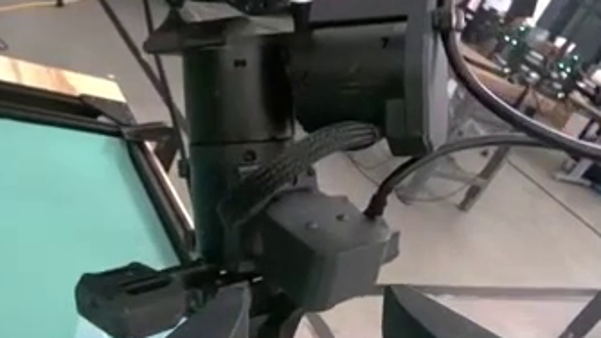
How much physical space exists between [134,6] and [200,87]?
411.9cm

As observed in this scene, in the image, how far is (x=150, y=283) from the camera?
264 millimetres

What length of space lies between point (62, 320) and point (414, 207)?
3.047m

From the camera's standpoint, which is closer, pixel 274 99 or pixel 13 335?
pixel 274 99

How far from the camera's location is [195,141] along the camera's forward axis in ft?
0.962

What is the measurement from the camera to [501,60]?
345.0cm

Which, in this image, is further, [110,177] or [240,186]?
[110,177]

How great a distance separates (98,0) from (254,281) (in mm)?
4009

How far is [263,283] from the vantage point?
0.298m

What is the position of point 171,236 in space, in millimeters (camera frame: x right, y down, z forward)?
(-127, 67, 568)

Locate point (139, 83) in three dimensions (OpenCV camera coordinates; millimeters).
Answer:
(-846, -443, 3074)

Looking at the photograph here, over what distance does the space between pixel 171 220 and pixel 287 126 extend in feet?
1.044

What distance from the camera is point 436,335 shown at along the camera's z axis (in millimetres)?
81

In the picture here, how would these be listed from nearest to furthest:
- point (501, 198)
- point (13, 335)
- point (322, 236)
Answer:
point (322, 236)
point (13, 335)
point (501, 198)

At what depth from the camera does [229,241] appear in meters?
0.287

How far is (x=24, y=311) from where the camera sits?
16.08 inches

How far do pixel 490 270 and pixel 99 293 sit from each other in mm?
3051

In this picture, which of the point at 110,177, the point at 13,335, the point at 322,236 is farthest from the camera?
the point at 110,177

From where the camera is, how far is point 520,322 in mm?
2724

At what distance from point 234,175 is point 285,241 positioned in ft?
0.137

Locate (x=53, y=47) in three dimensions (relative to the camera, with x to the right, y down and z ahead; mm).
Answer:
(-1251, -610, 2951)

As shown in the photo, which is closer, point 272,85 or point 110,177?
point 272,85

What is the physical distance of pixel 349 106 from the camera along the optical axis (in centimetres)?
27.4
